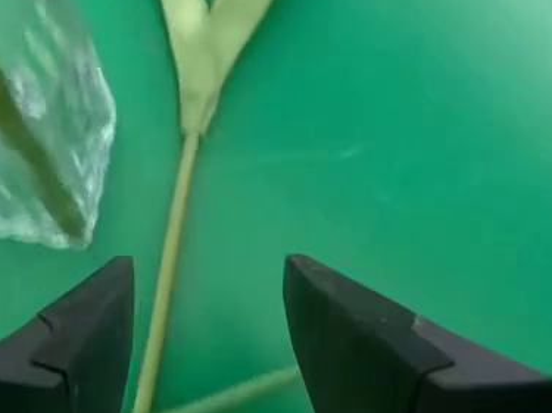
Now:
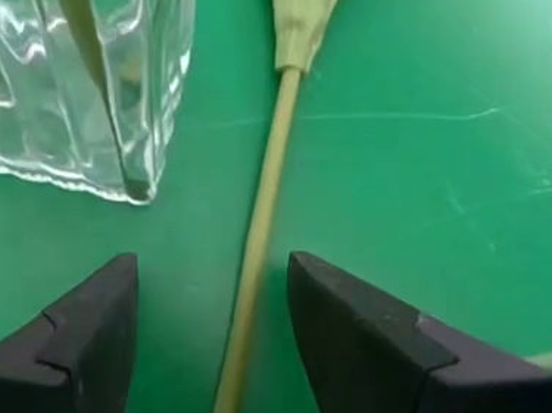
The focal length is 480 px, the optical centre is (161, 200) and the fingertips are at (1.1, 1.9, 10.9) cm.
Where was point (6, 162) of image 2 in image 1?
out of view
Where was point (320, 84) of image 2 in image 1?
[217, 141]
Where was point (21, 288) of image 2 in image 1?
out of view
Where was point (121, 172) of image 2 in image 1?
[59, 229]
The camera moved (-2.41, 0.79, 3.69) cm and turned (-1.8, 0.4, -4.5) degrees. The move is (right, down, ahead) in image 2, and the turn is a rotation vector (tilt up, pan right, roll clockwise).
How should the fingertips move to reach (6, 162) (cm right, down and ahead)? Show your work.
Same point in image 1: out of view, so can't triangulate
Estimated depth ~ 11.5 cm
Right of the camera = (x - centre x) * depth / focal length = (6 - 161) * 11.5 / 480 = -3.7 cm
Down from the camera = (y - centre y) * depth / focal length = (162 - 200) * 11.5 / 480 = -0.9 cm
From the fingertips = (right, down, depth) - fingertips = (-3.7, -0.9, 11.5) - (1.1, 1.9, 10.9) = (-4.8, -2.8, 0.6) cm
Would the fingertips close on that exact spot? no
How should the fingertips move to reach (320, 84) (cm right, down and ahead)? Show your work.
Same point in image 1: (217, 141)
Lens distortion: small
Without the rotation = (217, 141) rotated by (1.8, -0.4, 4.5) degrees = (219, 130)
Shift in x = 219 - 320 = -101 px
Pixels from centre = 219 - 161 = 58 px
Depth = (focal length * move right - pixels from centre * move ahead) / shift = (480 * (-2.41) - 58 * 3.69) / (-101) = (-1156.8 - 214.02) / (-101) = -1370.82 / (-101) = 13.6 cm
Right of the camera = (x - centre x) * depth / focal length = (320 - 161) * 13.6 / 480 = 4.5 cm
Down from the camera = (y - centre y) * depth / focal length = (84 - 200) * 13.6 / 480 = -3.3 cm
From the fingertips = (right, down, depth) - fingertips = (4.5, -3.3, 13.6) - (1.1, 1.9, 10.9) = (3.4, -5.2, 2.7) cm
Would the fingertips close on that exact spot? no
